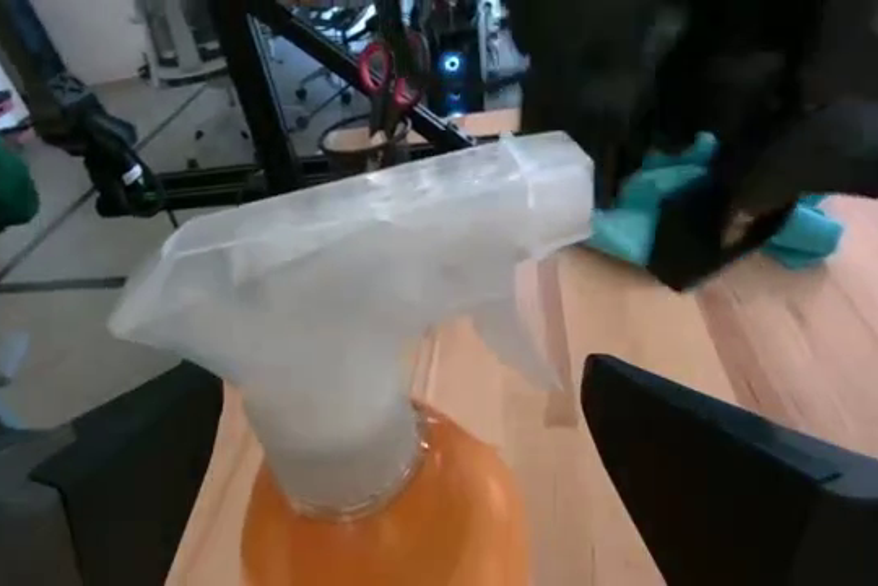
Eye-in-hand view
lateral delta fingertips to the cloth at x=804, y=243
right 301 mm
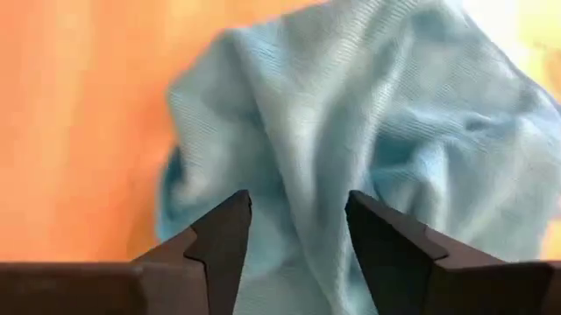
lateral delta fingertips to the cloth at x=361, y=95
right 30 mm
